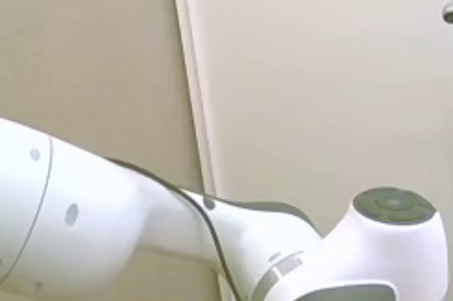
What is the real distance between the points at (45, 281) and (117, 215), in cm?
6.1
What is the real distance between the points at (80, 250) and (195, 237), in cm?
18.3
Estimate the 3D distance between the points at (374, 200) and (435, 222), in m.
0.052
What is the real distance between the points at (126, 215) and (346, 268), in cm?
19.0
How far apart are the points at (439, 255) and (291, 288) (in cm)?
12.7
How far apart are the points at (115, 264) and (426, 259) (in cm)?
25.4
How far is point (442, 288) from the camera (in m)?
0.613
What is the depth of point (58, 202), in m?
0.442
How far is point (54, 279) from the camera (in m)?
0.457
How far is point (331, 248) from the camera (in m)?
0.584
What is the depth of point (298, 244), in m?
0.619
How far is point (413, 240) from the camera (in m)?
0.577
